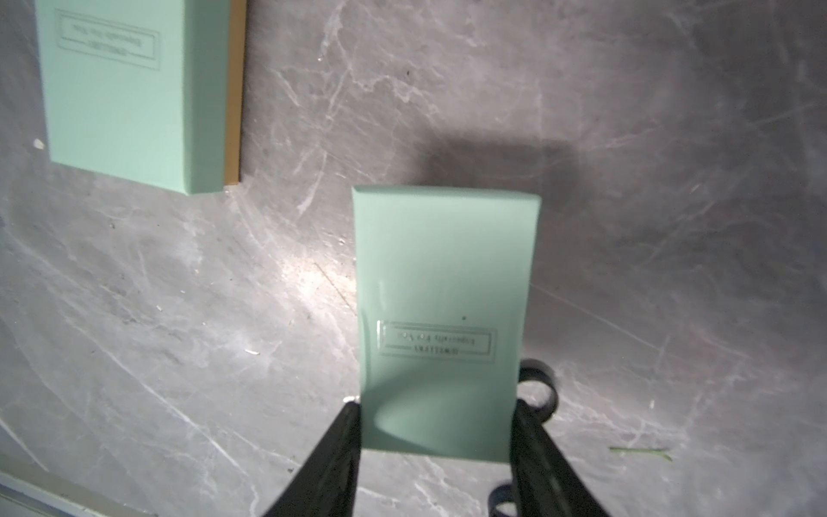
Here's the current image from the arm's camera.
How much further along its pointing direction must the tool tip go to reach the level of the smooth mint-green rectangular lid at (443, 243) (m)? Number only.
0.009

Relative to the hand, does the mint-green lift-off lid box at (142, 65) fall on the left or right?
left

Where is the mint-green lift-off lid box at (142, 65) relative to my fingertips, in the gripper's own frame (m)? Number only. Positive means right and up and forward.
-0.088, 0.096, 0.039

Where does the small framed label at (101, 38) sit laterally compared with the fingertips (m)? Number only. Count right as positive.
-0.099

